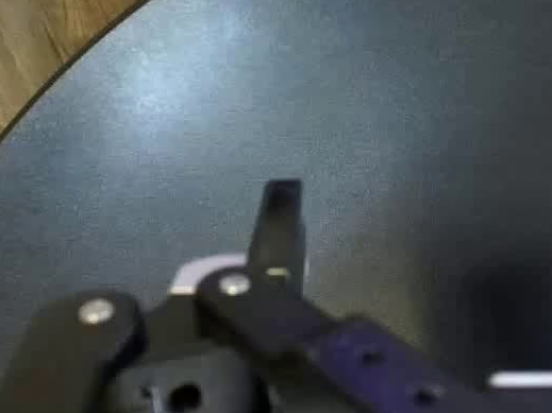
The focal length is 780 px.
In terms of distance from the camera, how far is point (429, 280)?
21.61 inches

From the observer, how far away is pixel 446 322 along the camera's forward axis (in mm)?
566

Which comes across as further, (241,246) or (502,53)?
(241,246)

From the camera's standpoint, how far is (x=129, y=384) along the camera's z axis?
0.364 feet

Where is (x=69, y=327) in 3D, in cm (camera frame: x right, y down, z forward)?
(-2.7, 1.6, 10.9)

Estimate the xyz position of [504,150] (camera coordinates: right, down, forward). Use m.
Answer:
(0.152, -0.037, 0.506)

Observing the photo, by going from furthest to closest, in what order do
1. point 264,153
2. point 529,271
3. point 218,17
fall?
point 529,271 > point 264,153 > point 218,17

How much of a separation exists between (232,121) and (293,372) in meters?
0.40

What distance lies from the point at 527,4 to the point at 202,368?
410 mm

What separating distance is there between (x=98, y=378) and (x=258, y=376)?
2.0 cm

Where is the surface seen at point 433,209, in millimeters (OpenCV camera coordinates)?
(107, 2, 523)

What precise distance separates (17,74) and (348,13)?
1.17 meters

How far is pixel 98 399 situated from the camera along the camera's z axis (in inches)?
3.82

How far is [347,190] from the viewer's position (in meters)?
0.51

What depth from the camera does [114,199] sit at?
51.3 centimetres

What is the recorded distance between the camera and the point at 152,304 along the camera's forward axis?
552mm

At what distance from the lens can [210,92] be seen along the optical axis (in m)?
0.48

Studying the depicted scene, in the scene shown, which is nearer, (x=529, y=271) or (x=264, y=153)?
(x=264, y=153)

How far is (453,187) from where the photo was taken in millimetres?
516

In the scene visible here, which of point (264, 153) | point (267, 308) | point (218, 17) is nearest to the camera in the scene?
point (267, 308)

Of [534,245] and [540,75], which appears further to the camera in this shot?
[534,245]

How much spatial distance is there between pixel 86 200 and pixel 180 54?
0.11 m

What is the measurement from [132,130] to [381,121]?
154 mm
